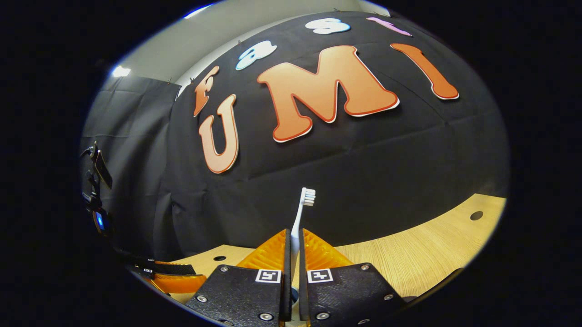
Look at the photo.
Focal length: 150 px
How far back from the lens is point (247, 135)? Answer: about 455 mm
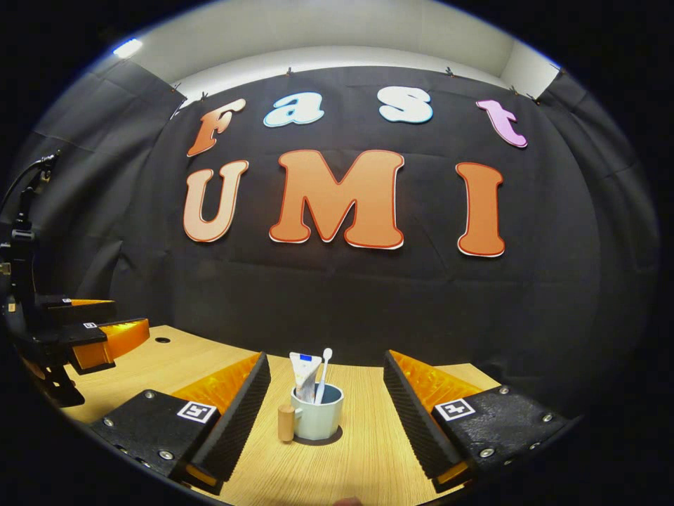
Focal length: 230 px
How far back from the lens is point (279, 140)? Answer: about 623 mm
